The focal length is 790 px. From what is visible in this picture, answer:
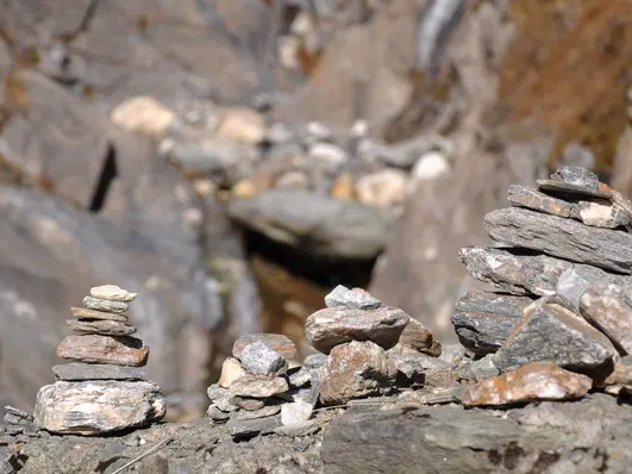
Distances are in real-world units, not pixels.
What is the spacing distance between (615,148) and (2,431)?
11782mm

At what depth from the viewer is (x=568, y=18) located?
18081mm

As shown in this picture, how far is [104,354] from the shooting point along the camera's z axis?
249 inches

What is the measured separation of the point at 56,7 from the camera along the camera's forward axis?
2890 centimetres

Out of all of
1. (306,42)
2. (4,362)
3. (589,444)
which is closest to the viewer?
(589,444)

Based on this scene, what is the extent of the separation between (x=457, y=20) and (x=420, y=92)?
2.50 m

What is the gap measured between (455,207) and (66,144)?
1060 cm

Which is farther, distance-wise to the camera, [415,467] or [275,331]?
[275,331]

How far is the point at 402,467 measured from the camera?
190 inches

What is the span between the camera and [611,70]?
1600 centimetres

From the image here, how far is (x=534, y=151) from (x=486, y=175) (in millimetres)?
1498

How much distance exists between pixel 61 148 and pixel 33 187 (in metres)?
1.63

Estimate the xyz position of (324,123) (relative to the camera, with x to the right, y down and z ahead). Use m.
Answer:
(0.29, -3.95, 27.42)

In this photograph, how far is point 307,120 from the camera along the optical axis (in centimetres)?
2770

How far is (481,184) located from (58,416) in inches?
524

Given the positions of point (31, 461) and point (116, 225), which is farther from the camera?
point (116, 225)

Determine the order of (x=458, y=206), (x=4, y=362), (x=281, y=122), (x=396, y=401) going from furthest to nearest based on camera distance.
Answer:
(x=281, y=122) > (x=458, y=206) > (x=4, y=362) > (x=396, y=401)

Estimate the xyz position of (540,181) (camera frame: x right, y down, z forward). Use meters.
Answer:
(1.61, -0.40, 5.68)

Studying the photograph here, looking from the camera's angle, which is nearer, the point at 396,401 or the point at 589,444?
the point at 589,444

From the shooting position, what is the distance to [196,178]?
23.7 meters

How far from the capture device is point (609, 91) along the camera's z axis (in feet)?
51.4

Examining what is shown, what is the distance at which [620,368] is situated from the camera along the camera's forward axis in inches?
181

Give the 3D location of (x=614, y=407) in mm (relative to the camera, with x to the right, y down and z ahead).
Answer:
(1709, 977, 4541)
